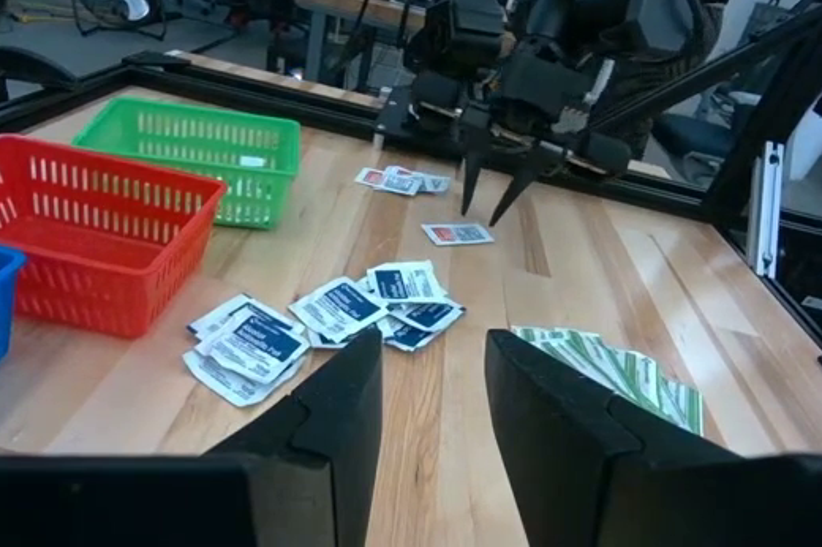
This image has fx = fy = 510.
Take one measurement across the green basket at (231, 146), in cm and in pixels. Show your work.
Actual size ~ 15.1 cm
Opposite edges: (73, 143), (293, 178)
Size in the image = sqrt((293 - 73)**2 + (178 - 143)**2) = 223 px
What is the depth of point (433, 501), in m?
0.240
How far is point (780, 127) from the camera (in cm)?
54.6
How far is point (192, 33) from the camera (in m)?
3.655
